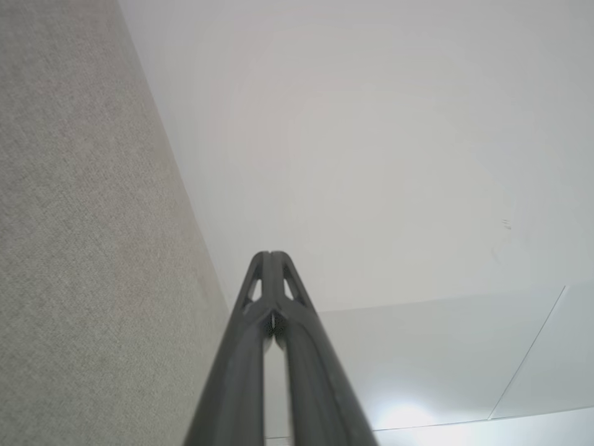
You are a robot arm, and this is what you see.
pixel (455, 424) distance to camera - 117.8cm
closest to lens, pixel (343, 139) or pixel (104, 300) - pixel (104, 300)
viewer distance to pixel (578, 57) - 44.4cm
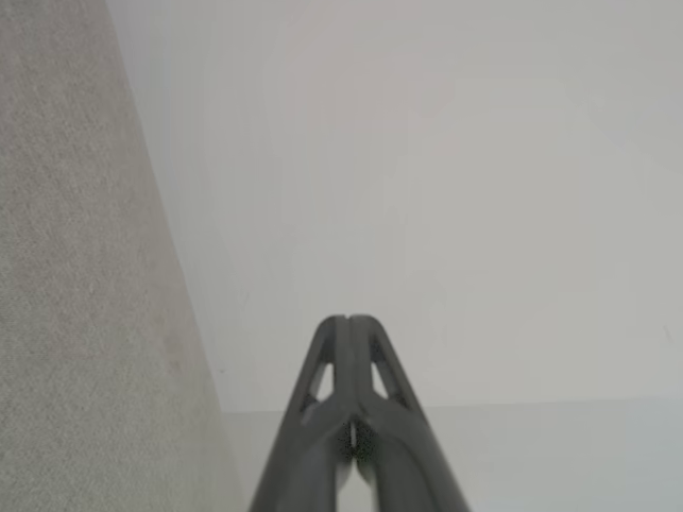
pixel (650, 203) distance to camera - 54.8cm
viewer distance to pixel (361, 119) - 52.2cm
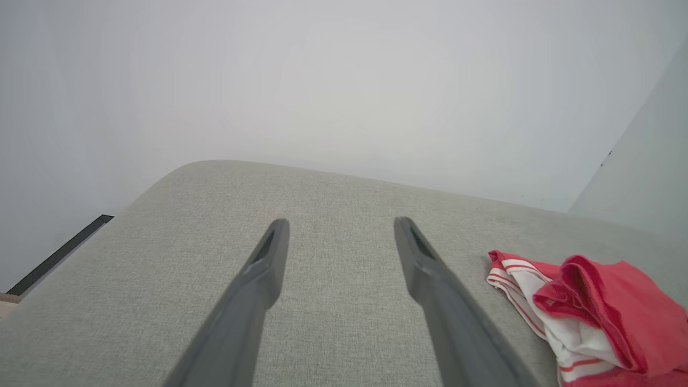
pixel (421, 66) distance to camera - 54.7cm
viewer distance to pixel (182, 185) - 38.6cm
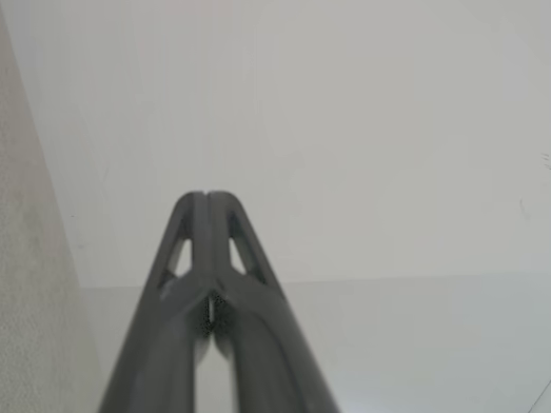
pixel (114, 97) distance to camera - 56.7cm
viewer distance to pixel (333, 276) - 79.7cm
